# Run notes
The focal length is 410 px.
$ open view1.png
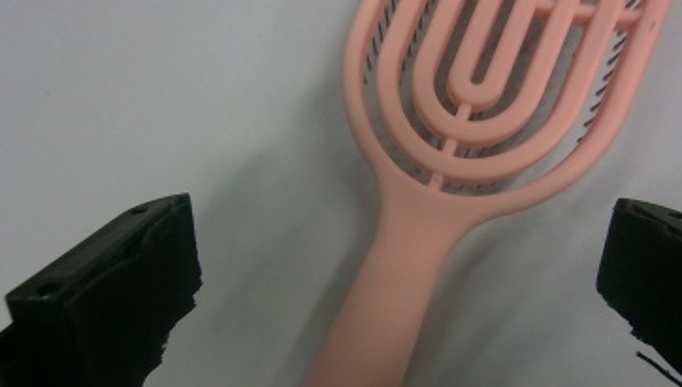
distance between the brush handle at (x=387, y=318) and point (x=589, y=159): 0.064 m
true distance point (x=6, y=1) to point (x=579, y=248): 0.253 m
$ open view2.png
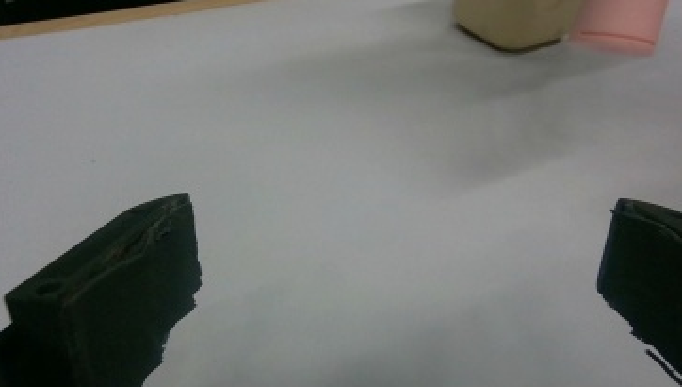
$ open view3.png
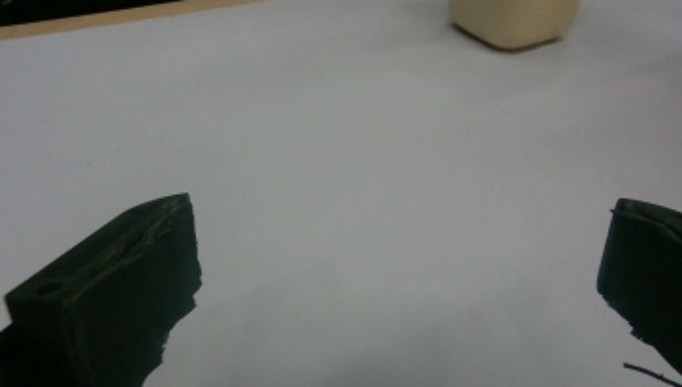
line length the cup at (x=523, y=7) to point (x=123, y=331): 0.317 m
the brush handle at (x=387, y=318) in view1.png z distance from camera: 0.108 m
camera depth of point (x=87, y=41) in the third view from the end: 0.176 m
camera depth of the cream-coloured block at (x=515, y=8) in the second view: 0.291 m
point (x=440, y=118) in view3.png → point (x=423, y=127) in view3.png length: 0.015 m
